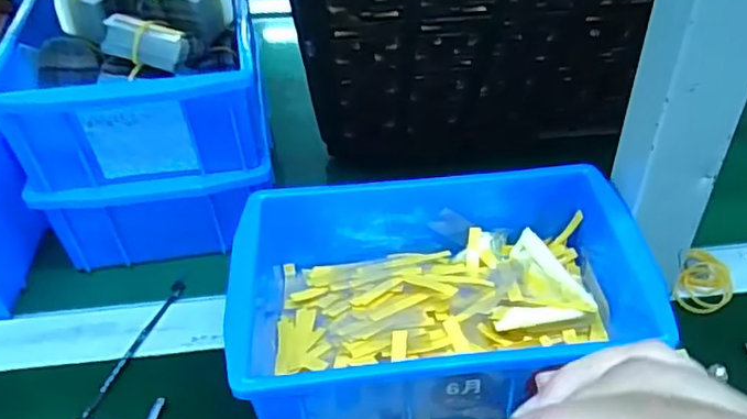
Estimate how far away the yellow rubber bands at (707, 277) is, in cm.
40.5
